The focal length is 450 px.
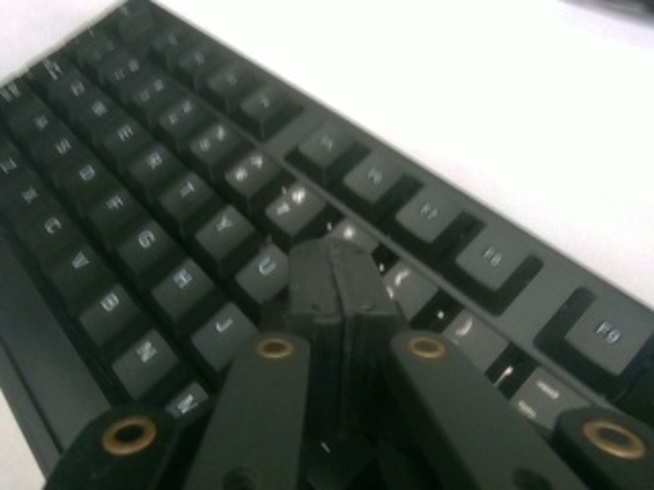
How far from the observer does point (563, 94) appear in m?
0.167

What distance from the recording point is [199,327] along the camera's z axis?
0.363 ft

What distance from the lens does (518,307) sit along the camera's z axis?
10.9 cm

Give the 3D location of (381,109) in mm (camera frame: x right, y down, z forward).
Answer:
(20, -52, 171)

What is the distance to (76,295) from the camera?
0.390ft

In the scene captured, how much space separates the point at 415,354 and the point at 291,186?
0.074 meters

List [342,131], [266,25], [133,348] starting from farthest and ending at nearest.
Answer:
[266,25] > [342,131] > [133,348]

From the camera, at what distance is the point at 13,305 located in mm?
121

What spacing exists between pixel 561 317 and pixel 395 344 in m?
0.055

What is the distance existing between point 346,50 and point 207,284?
126mm

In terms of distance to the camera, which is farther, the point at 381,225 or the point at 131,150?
the point at 131,150

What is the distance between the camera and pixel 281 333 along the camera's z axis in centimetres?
7.2

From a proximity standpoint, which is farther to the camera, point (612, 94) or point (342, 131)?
point (612, 94)

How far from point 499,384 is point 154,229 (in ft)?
0.320

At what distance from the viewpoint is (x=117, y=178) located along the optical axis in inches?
5.71

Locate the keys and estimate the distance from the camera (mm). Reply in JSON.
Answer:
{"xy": [109, 205], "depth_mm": 133}

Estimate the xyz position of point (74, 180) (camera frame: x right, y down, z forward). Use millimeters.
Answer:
(-83, -21, 139)

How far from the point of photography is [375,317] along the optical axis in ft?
0.247
